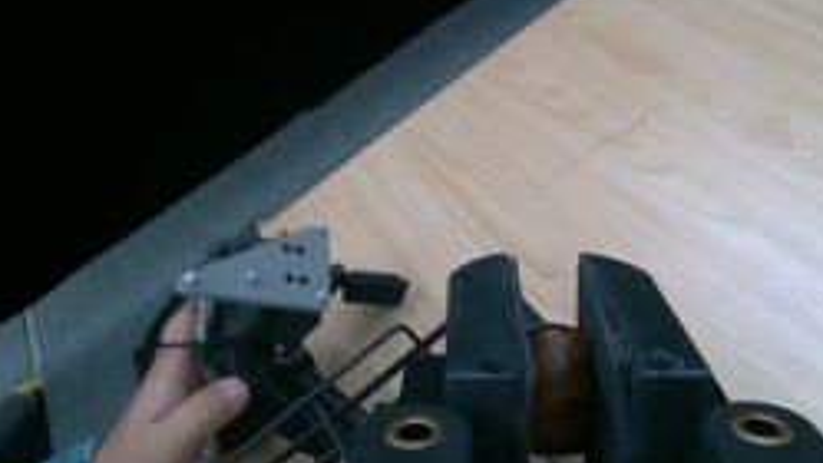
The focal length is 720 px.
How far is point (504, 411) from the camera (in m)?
0.076
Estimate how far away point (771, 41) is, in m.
0.496
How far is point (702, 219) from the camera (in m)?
0.436
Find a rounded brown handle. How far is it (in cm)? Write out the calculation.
Position in the image: (553, 385)
Opposite edges: (562, 325), (566, 453)
Size in pixels = √((566 - 562)² + (453 - 325)²) = 128 px
Real size ≈ 1.7 cm
Distance from the camera = focal length × real size / size in pixels = 720 × 1.7 / 128 = 9.6 cm
